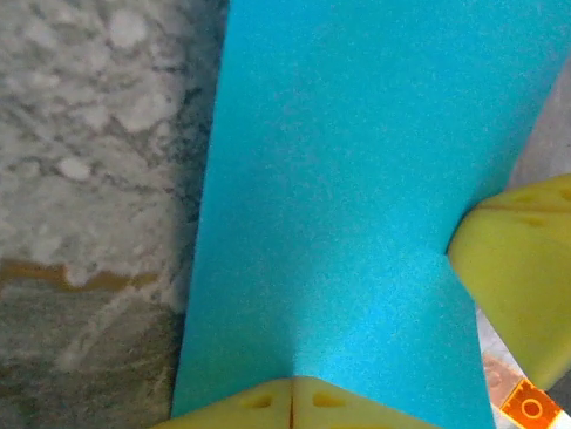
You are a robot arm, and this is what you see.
- Need to know how much deeper the point at (374,315) is than the paper at (368,170). Round it.
- 3 cm
- Need depth of the point at (209,413) from the camera. Round it.
- 7 cm
- Camera distance of the point at (264,408)? Round it.
- 7 cm
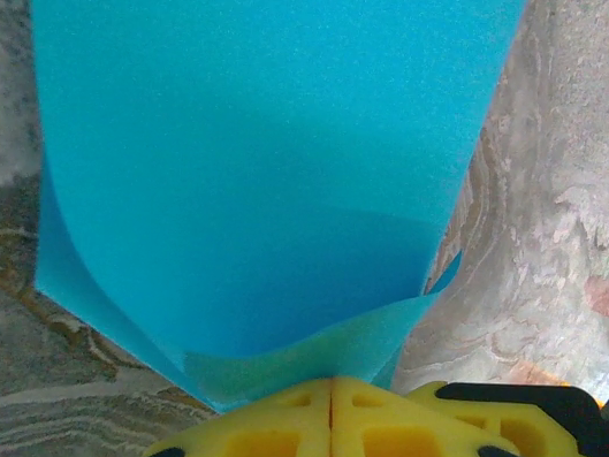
- Need to know how much deeper the point at (603,121) is than the point at (419,37). Round it.
- 10 cm
- Need depth of the paper at (259,152) from the camera. Round it.
- 7 cm
- Camera distance of the point at (307,78)? Round it.
- 8 cm
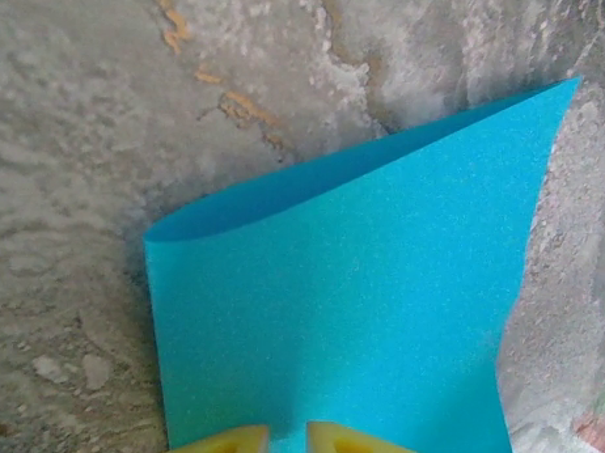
- Need to know how much deeper the point at (313,393) is than the point at (227,131). Round it.
- 3 cm
- Need depth of the sheet at (373,283) from the camera. Round it.
- 9 cm
- Camera distance of the point at (496,21)? Round it.
- 9 cm
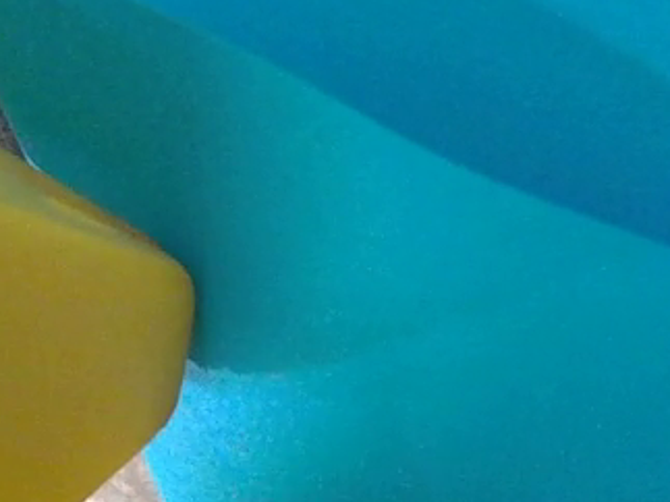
- Need to know how much deeper the paper at (503,328) is than the point at (13,347). Round it.
- 2 cm
- Need depth of the point at (337,500) from the camera. Round it.
- 8 cm
- Camera distance of the point at (380,409)? Round it.
- 8 cm
